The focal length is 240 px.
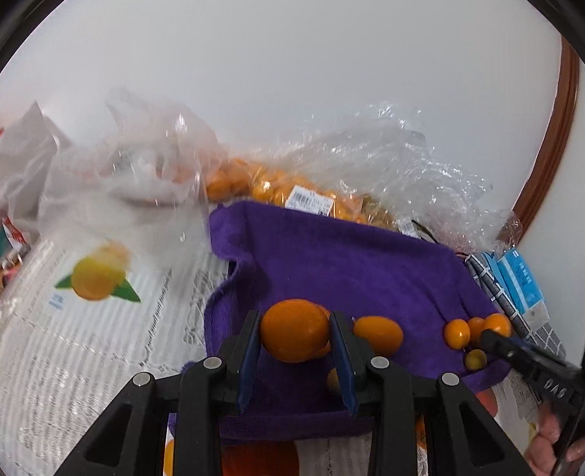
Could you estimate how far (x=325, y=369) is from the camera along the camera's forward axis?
0.155 metres

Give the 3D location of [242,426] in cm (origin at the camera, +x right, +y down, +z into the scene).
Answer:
(-2.4, 8.8, 8.6)

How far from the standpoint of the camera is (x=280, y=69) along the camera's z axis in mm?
301

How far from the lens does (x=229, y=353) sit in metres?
0.080

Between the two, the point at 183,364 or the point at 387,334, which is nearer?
the point at 183,364

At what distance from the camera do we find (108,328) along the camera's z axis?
0.128 meters

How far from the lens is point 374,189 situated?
14.39 inches

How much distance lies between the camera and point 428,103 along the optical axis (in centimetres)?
33.8

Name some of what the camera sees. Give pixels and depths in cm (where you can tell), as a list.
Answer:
- clear fruit bag (377, 161)
- plain white wall (299, 83): 31.6 cm
- purple towel (338, 259): 27.0 cm
- kumquat (295, 329): 10.7 cm

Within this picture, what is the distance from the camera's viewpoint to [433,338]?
0.680ft

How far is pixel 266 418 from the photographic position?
92 millimetres

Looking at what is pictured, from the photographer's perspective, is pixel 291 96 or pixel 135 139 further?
pixel 291 96

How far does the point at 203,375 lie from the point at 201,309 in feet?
0.380

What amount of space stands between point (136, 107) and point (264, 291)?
0.188m

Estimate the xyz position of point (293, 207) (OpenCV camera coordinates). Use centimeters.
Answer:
(0.1, -4.0, 31.1)

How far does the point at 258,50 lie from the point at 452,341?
45.8 cm

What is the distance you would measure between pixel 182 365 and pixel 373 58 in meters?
0.460
